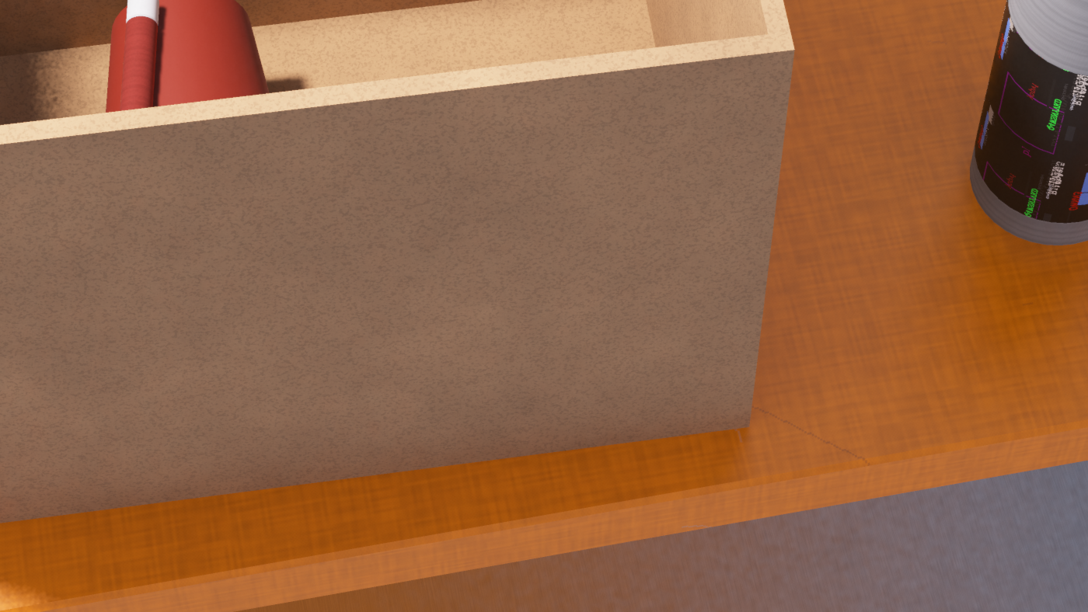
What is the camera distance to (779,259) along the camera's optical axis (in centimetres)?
101.4

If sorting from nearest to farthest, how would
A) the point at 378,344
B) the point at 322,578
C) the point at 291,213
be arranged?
1. the point at 291,213
2. the point at 378,344
3. the point at 322,578

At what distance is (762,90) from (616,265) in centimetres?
9.4

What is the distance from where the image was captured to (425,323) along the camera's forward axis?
88.9cm

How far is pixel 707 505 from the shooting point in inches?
38.41

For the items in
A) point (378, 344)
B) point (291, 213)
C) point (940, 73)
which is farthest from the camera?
point (940, 73)

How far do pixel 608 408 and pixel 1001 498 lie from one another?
78.2cm

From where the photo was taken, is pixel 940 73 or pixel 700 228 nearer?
pixel 700 228

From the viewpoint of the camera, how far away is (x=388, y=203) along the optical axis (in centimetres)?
82.8

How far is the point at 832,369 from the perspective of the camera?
99.1cm

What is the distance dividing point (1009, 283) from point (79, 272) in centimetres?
34.9

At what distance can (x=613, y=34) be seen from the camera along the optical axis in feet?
3.485

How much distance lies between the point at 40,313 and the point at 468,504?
0.181 m

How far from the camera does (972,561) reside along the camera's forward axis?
1.669m

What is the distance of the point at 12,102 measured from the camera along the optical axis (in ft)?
3.436

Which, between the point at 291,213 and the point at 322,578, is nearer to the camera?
the point at 291,213

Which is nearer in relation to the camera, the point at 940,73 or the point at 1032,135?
the point at 1032,135

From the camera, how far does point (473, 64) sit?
1.055m

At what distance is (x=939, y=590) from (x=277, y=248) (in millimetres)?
895

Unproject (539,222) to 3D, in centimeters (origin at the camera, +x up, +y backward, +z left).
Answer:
(2.5, -84.8, 0.1)

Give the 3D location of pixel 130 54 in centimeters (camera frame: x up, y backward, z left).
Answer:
(8.6, -96.9, 14.1)

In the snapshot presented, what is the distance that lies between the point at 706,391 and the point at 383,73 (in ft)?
0.627

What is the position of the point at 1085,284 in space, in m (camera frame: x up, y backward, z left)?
(0.008, -1.008, -0.192)
